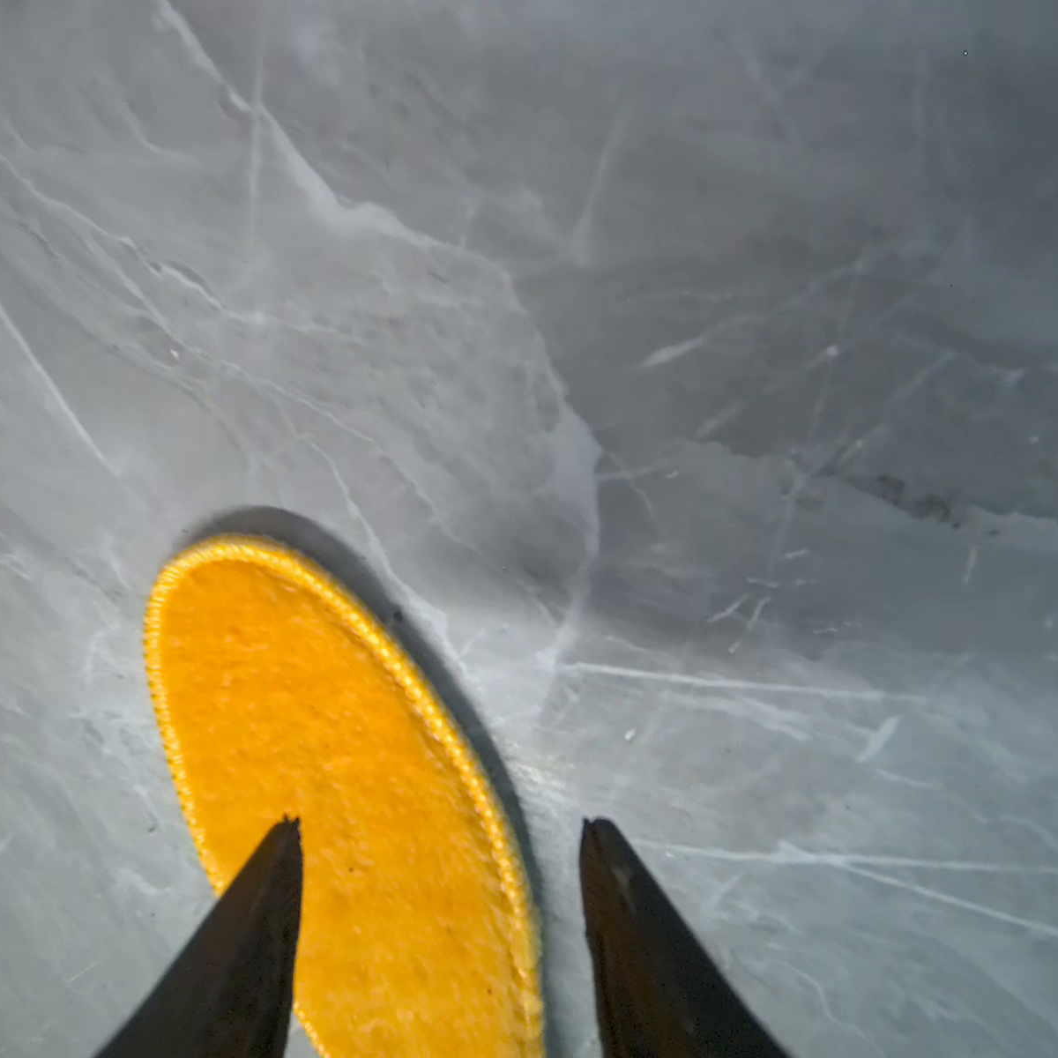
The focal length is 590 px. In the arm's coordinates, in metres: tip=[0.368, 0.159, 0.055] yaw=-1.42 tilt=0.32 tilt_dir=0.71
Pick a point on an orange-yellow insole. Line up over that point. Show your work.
Orange-yellow insole: at (304, 718)
Where the gripper would land: (479, 708)
Gap right in the picture ~ -0.041 m
Gap up in the picture ~ -0.003 m
Picture right, in the arm's axes = (cos(yaw), sin(yaw)) = (cos(-1.42), sin(-1.42)) = (0.150, -0.989)
Picture up, in the arm's axes = (-sin(yaw), cos(yaw)) = (0.989, 0.150)
Move = gap right * picture right + gap up * picture up = -0.041 * (0.150, -0.989) + (-0.003) * (0.989, 0.150) = (-0.009, 0.040) m
New position = tip + move = (0.368, 0.159) + (-0.009, 0.040) = (0.359, 0.199) m
Distance to move = sqrt((-0.009)**2 + 0.040**2) = 0.041 m
Already lined up (within 0.02 m)? 0.041 >= 0.02, so no
